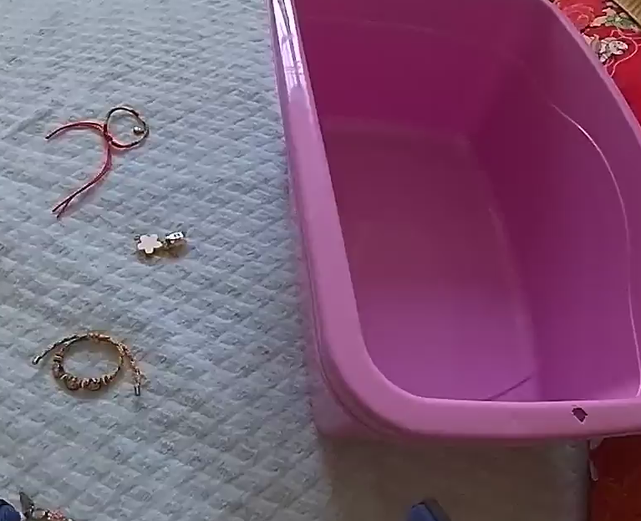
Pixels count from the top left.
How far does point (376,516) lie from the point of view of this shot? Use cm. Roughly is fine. About 33 cm.
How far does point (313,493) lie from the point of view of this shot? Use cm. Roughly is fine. About 33 cm.
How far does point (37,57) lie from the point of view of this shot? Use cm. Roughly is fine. About 50 cm.
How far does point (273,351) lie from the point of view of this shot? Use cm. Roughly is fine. About 38 cm.
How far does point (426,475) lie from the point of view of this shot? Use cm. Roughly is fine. About 35 cm.
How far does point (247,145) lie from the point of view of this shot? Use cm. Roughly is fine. About 47 cm.
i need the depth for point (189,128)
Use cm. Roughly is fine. About 47 cm.
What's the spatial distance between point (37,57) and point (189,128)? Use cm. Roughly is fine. About 23 cm.
